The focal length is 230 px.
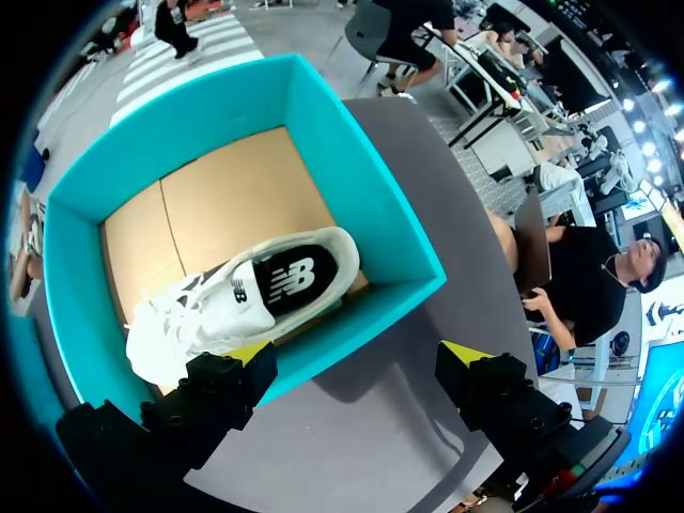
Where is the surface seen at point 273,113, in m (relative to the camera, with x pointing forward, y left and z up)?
(0.252, 0.119, 0.212)

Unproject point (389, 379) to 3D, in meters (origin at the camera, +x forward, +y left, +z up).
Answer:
(0.287, -0.046, -0.166)

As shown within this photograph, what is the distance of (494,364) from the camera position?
2.70 inches

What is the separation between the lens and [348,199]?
0.238 m

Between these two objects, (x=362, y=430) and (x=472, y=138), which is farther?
(x=472, y=138)

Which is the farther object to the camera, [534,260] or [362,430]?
[534,260]

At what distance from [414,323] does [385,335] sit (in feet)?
0.162

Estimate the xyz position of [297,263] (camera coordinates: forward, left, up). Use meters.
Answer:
(0.224, 0.061, 0.000)

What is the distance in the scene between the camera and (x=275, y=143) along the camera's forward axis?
11.16 inches

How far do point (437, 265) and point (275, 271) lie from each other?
5.95 inches

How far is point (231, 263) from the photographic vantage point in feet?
0.504

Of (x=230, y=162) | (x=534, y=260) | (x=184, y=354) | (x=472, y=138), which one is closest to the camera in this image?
(x=184, y=354)

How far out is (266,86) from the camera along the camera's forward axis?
195mm

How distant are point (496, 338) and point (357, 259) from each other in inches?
14.84

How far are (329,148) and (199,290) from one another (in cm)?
19.0

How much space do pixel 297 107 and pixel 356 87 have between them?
1.671 m

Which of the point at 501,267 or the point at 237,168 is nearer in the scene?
the point at 237,168

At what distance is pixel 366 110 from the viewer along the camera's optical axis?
1.194 ft

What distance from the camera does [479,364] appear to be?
2.84 inches

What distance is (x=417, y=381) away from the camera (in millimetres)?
301

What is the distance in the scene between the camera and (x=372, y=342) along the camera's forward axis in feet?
0.950

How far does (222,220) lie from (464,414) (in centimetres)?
30.2

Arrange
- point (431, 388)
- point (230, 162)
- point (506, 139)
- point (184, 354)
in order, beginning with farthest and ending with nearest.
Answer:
point (506, 139), point (431, 388), point (230, 162), point (184, 354)
